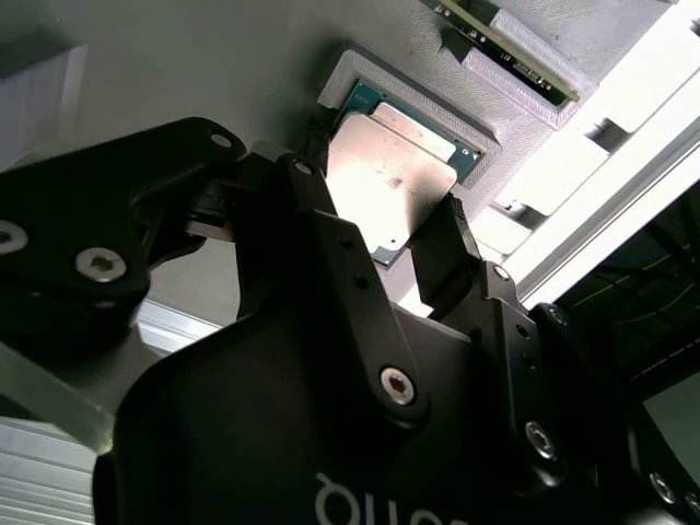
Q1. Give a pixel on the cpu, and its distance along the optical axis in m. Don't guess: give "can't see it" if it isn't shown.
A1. (x=387, y=181), 0.146 m

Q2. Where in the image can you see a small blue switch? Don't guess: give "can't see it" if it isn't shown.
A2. can't see it

